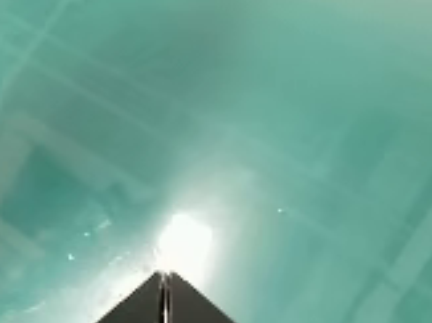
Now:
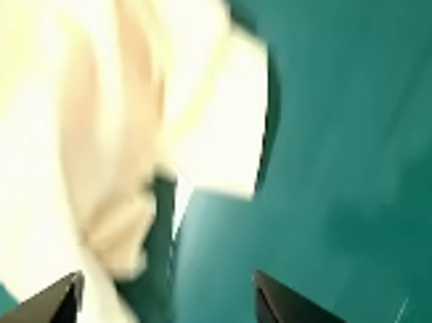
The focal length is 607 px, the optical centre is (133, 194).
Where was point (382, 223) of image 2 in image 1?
out of view
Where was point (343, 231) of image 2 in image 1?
out of view
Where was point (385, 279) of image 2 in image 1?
out of view
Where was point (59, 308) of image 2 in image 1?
on the gripper
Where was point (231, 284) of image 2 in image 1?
out of view
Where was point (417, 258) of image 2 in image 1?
out of view
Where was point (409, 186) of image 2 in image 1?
out of view
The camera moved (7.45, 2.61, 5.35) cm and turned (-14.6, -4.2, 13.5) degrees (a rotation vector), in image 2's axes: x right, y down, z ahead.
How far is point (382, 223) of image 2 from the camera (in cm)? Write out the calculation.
Match in image 1: out of view, so can't triangulate
Depth by eye ≈ 35.5 cm
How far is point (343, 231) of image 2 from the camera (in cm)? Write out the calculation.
Match in image 1: out of view, so can't triangulate
Depth by eye ≈ 36.4 cm
